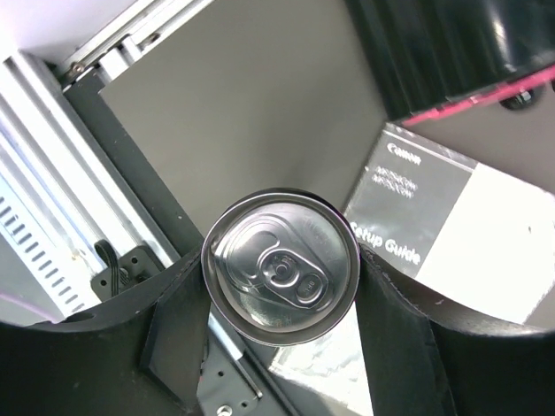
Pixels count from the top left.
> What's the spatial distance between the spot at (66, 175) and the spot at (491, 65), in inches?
13.8 in.
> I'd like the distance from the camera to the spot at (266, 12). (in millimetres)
298 mm.
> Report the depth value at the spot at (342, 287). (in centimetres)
12.0 cm.
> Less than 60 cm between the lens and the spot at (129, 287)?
Yes.
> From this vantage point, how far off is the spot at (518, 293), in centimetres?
29.7 cm.
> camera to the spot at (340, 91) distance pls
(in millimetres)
303 mm.
